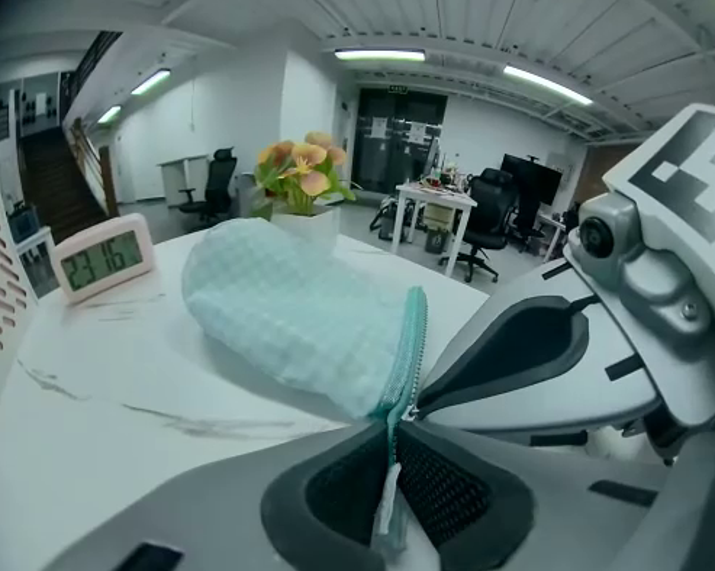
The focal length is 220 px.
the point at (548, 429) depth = 47 millimetres
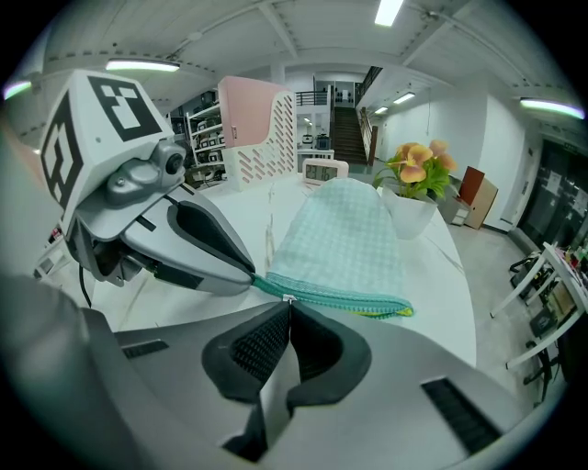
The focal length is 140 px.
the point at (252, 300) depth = 120 millimetres
